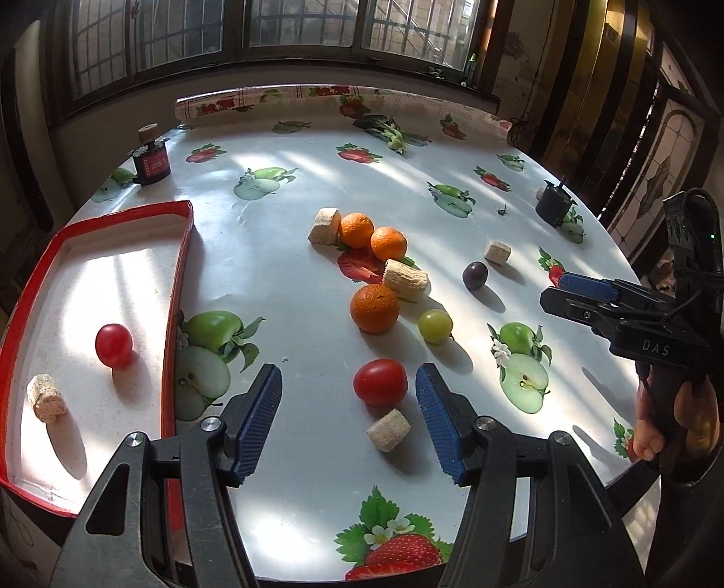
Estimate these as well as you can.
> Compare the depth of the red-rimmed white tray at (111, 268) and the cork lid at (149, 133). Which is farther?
the cork lid
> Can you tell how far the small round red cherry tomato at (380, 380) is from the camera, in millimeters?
around 163 mm
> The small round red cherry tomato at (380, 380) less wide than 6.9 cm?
yes
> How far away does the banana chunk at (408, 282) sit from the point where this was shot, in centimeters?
around 22.2 cm
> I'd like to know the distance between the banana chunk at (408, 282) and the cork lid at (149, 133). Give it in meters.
around 0.411 m
